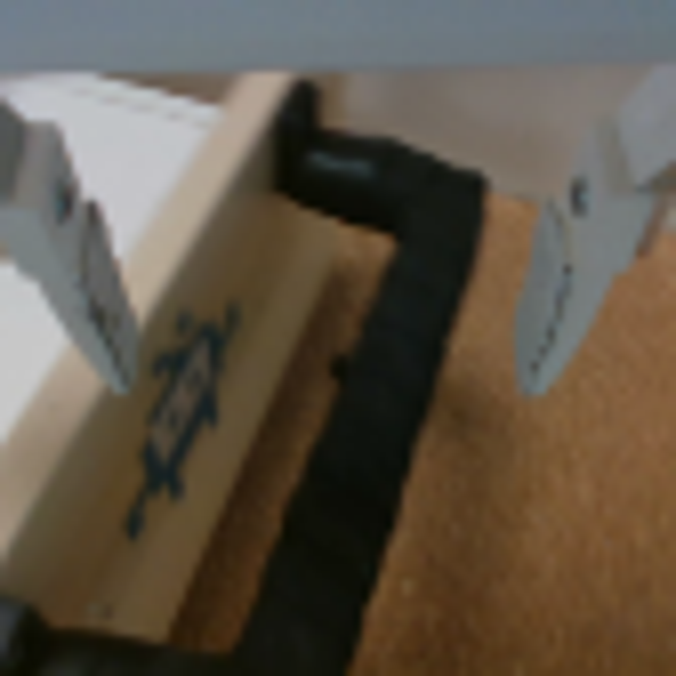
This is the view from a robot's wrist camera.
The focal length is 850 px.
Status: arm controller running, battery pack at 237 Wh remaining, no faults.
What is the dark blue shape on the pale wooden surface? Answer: A printed logo or marking
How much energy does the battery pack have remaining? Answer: 237 Wh
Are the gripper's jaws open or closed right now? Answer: They are open.
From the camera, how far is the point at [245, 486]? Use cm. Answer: 39.3
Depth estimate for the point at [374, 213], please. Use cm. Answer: 28.9
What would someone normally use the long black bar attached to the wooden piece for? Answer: It is normally gripped by hand to pull or move what it is attached to.
